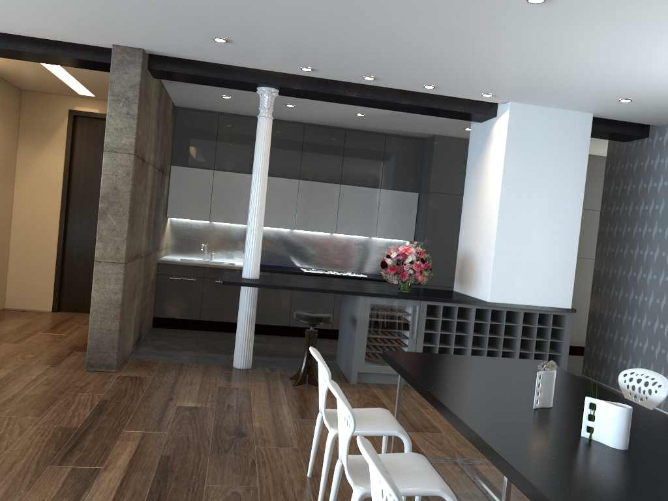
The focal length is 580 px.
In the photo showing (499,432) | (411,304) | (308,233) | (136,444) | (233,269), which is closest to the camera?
(499,432)

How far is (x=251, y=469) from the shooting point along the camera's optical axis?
3573mm

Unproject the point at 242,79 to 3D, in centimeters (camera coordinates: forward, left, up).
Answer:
(572, 91, 169)

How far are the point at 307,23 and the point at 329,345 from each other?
449 centimetres

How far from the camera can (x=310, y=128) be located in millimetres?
8241

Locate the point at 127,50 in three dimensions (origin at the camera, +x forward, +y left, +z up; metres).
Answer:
(5.26, 1.88, 1.82)

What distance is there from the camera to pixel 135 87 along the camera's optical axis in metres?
5.29

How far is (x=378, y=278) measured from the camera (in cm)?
815

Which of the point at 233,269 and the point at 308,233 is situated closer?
the point at 233,269

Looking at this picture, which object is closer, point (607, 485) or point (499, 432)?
point (607, 485)

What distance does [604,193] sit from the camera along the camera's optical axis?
7.18 m

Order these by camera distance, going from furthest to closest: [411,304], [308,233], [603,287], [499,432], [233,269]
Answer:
[308,233] > [233,269] > [603,287] > [411,304] > [499,432]

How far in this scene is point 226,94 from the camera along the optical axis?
6.90 m

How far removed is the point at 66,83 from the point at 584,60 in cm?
596

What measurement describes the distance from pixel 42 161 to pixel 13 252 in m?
1.30

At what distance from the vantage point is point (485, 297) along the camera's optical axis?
6055 mm

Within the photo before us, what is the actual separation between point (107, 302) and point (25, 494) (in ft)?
8.26

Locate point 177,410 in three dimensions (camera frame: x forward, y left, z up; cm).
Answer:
(451, 122, -125)

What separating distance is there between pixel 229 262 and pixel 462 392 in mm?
5741

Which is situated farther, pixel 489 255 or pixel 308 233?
pixel 308 233

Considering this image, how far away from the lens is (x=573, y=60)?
444 cm

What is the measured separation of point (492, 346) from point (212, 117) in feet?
15.7

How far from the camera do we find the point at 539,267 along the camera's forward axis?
604cm
